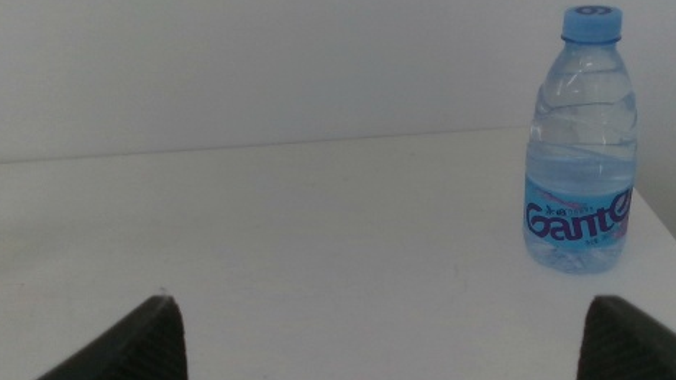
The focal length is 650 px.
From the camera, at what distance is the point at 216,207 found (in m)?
0.53

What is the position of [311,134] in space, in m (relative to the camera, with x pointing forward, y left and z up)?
(0.619, 0.025, 0.053)

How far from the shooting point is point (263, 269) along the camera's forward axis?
0.44 m

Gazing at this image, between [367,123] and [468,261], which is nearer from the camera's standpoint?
[468,261]

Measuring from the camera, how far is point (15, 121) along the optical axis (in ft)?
2.01

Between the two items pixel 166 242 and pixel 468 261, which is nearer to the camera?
pixel 468 261

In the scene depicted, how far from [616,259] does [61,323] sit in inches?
13.71

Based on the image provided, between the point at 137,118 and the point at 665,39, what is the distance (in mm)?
484

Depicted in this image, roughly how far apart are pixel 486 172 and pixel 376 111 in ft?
0.41

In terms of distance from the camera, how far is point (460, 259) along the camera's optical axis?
1.426 ft

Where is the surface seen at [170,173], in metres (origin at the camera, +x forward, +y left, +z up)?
(0.591, 0.152, 0.015)

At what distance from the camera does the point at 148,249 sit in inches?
18.86

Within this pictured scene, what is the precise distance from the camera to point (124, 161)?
24.50 inches

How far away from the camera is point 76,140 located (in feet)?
2.04

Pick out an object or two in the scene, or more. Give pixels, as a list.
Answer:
- water bottle [583, 141]

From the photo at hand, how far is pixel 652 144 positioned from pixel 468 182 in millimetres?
221

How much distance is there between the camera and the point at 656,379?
9.2 cm

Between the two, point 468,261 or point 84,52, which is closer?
point 468,261
